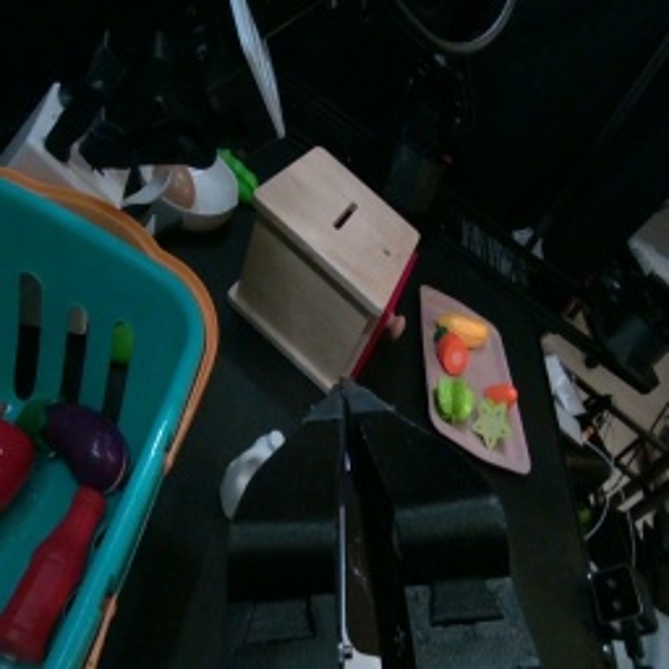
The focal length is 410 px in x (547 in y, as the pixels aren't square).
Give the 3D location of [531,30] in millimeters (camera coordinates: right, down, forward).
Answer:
(192, -226, 397)

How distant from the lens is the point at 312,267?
28.6cm

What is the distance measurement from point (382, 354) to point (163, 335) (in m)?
0.193

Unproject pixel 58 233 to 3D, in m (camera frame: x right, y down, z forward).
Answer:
(-0.138, -0.039, 0.203)

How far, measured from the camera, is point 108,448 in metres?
0.231

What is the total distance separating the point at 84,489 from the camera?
226 millimetres

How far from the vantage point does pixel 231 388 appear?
0.291 m

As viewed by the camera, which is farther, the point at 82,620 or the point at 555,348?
the point at 555,348

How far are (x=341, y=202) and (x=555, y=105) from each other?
0.266 m

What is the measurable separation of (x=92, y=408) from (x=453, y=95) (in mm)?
370

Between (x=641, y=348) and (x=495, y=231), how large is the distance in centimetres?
20.0

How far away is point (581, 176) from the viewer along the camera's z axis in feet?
1.435

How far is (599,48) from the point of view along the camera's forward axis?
0.390m

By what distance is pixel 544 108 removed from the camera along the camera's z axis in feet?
1.386

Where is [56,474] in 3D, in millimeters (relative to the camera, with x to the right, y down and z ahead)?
(-160, 59, 232)

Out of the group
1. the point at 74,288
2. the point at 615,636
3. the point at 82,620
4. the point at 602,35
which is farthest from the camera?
the point at 602,35

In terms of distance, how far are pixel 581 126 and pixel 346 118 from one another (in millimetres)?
253

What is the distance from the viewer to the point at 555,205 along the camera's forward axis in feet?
1.511

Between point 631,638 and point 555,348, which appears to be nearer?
point 631,638

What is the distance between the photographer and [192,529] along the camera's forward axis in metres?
0.235

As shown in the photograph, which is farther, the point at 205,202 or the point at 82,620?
the point at 205,202

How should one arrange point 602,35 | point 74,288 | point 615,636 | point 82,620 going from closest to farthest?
1. point 82,620
2. point 74,288
3. point 615,636
4. point 602,35

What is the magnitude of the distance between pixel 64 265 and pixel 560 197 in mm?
471
